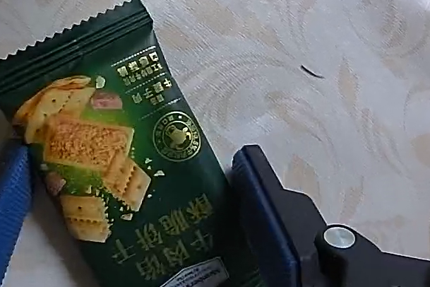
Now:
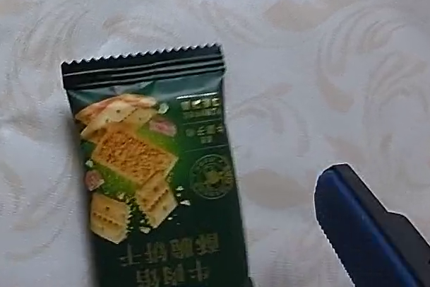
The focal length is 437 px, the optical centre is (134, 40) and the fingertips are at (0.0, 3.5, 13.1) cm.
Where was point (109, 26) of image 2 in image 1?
[271, 99]
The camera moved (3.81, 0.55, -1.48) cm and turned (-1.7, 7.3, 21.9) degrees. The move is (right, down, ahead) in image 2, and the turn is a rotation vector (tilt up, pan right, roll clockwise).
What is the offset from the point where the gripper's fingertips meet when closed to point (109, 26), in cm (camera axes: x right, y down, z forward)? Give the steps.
In image 1: (271, 99)
Lens distortion: small
With the camera's turn undone = (271, 99) rotated by (1.7, -7.3, -21.9) degrees = (222, 41)
Disparity in x = 222 - 109 = 113 px
Pixels from centre = 222 - 134 = 88 px
Depth = (focal length · move right - pixels from centre · move ahead) / disparity = (437 · 3.81 - 88 · (-1.48)) / 113 = (1664.97 - (-130.24)) / 113 = 1795.21 / 113 = 15.9 cm
Right of the camera = (x - centre x) · depth / focal length = (109 - 134) · 15.9 / 437 = -0.9 cm
Down from the camera = (y - centre y) · depth / focal length = (26 - 40) · 15.9 / 437 = -0.5 cm
Offset = (right, down, depth) - fingertips = (-0.9, -0.5, 15.9) - (0.0, 3.5, 13.1) = (-0.9, -4.0, 2.8) cm
Between the fingers? no
